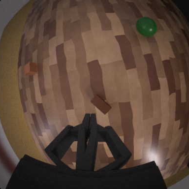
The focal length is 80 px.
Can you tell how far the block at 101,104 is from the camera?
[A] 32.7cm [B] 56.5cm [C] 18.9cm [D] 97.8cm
C
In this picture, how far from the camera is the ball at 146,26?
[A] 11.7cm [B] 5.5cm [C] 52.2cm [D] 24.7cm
A
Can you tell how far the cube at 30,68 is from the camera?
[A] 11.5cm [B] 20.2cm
B
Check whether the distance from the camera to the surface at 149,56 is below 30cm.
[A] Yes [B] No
A
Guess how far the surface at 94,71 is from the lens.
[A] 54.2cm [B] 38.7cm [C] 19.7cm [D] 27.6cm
C
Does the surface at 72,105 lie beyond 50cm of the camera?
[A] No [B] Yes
A
